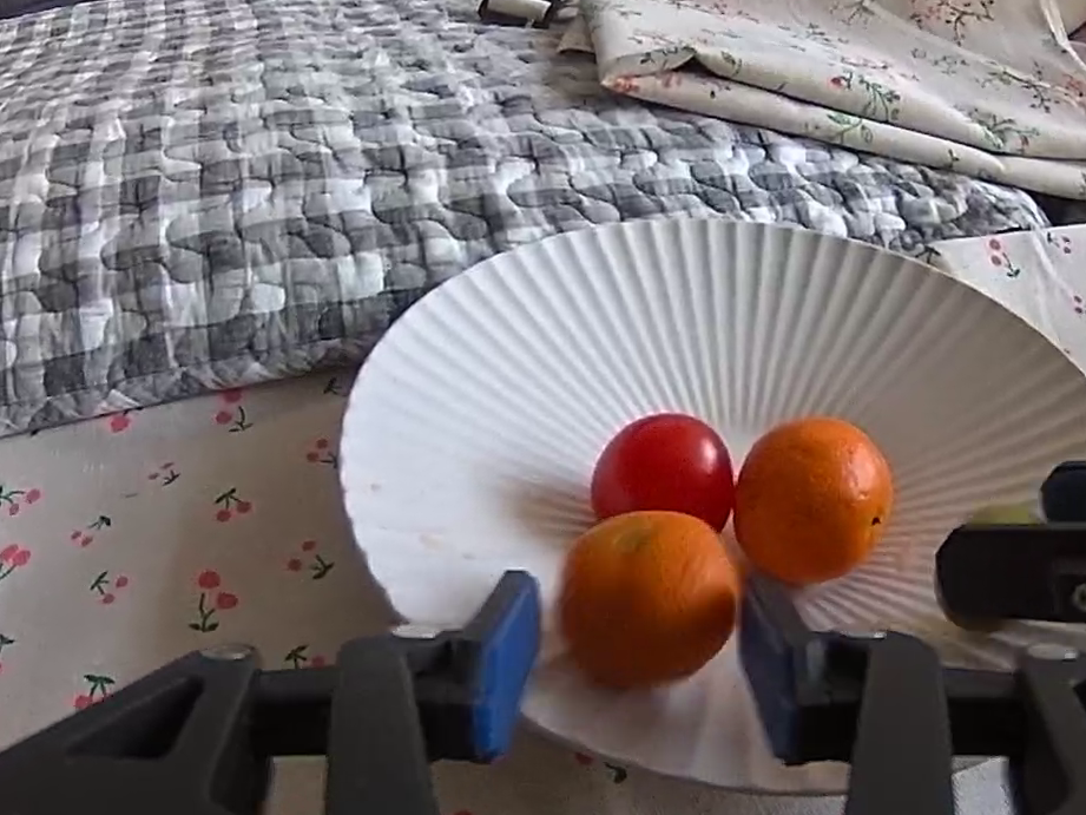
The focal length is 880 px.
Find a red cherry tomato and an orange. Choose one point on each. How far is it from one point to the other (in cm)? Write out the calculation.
Red cherry tomato: at (666, 458), depth: about 21.7 cm
Orange: at (647, 596), depth: about 14.5 cm
Difference in the image plane: about 1.8 cm
Depth difference = 21.7 - 14.5 = 7.2 cm
Total distance = sqrt(difference in the image plane^2 + depth difference^2) = sqrt(1.8^2 + 7.2^2) = 7.4 cm
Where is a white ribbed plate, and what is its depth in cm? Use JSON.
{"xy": [489, 399], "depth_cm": 24.8}
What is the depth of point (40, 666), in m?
0.184
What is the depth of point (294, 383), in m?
0.280
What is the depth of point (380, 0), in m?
0.581
